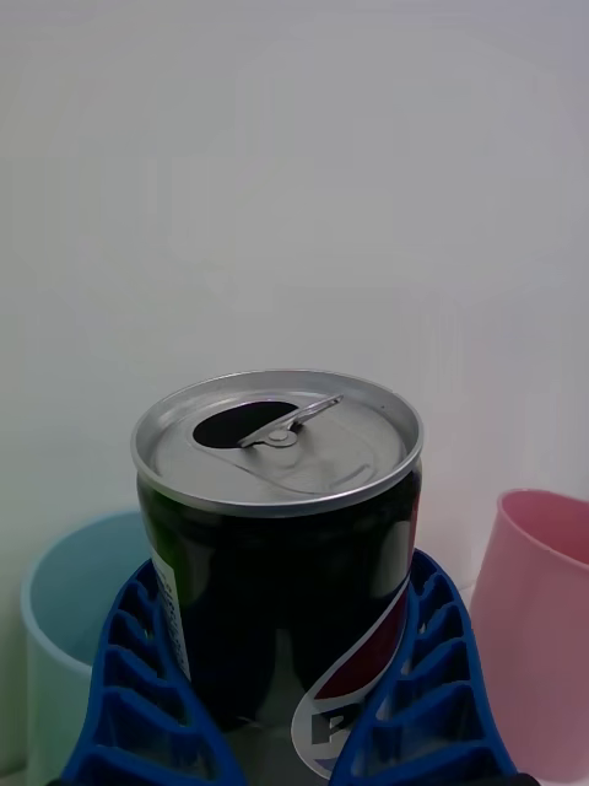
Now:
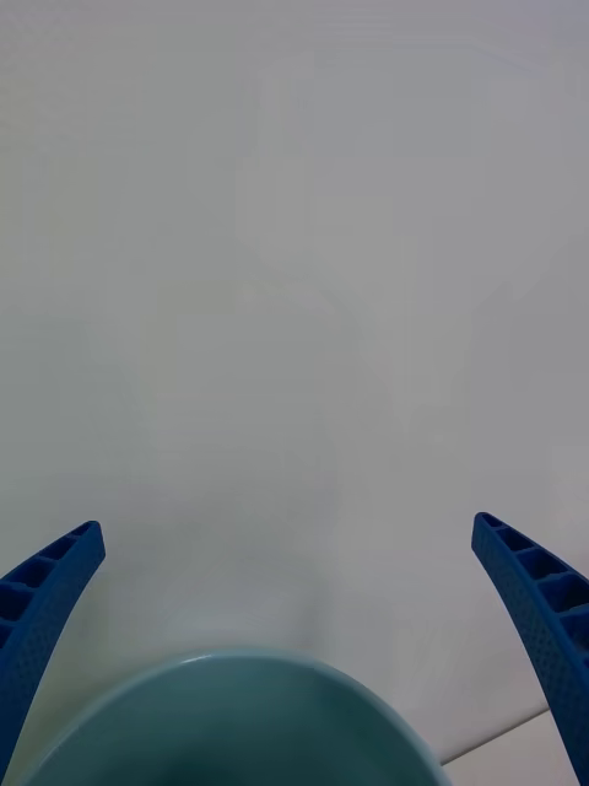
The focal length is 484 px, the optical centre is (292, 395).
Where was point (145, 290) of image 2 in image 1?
[143, 284]
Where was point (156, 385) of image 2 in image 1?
[142, 335]
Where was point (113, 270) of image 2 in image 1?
[129, 273]
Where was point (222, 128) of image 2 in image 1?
[188, 213]
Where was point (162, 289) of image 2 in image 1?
[151, 285]
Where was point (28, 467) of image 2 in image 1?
[70, 370]
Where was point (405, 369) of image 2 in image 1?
[275, 347]
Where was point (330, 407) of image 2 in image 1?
[232, 362]
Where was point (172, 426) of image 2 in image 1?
[147, 360]
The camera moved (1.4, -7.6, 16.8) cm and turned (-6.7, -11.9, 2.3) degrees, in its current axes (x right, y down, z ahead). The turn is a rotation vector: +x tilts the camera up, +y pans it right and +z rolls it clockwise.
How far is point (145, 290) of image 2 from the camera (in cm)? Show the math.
Same point in image 1: (143, 284)
Lens distortion: small
Without the rotation = (143, 284) rotated by (6.7, 11.9, -2.3) degrees = (240, 233)
Parallax in x = 240 - 145 = 95 px
Pixels from centre = 240 - 292 = -52 px
Depth = (focal length * move right - pixels from centre * move ahead) / parallax = (484 * 1.4 - (-52) * 16.8) / 95 = (677.6 - (-873.6)) / 95 = 1551.2 / 95 = 16.3 cm
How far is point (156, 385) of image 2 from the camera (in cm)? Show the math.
Same point in image 1: (142, 335)
Lens distortion: small
Without the rotation = (142, 335) rotated by (6.7, 11.9, -2.3) degrees = (242, 284)
Parallax in y = 284 - 385 = -101 px
Pixels from centre = 284 - 395 = -111 px
Depth = (focal length * move down - pixels from centre * move ahead) / parallax = (484 * (-7.6) - (-111) * 16.8) / (-101) = (-3678.4 - (-1864.8)) / (-101) = -1813.6 / (-101) = 18.0 cm
